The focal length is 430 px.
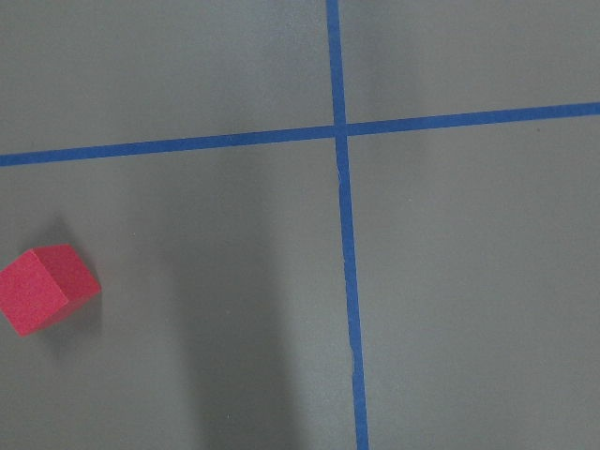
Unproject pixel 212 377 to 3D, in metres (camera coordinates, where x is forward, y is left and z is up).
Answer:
(0.374, 0.076, -0.133)

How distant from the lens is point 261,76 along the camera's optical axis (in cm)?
36.4

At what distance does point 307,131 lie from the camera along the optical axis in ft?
1.192

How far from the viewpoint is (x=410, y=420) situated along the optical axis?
36.6cm

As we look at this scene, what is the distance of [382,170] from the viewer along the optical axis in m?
0.361

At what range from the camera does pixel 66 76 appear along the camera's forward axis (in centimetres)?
37.4

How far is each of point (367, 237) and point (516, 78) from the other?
177 mm

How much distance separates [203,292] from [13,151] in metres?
0.209

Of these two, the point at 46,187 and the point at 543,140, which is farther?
the point at 46,187

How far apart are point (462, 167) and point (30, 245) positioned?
1.242 ft

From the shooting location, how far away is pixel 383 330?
0.365 m

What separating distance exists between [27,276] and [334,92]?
0.281 metres

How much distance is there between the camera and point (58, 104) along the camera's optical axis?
1.231 feet

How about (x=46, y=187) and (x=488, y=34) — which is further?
(x=46, y=187)

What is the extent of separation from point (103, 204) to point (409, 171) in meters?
0.263

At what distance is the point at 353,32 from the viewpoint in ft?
1.177

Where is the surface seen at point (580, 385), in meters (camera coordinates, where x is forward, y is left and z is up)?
(0.357, -0.233, -0.135)

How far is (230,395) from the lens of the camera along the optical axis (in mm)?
374

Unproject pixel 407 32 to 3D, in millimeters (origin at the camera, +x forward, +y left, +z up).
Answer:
(356, -88, 158)

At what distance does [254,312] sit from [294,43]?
0.230 metres
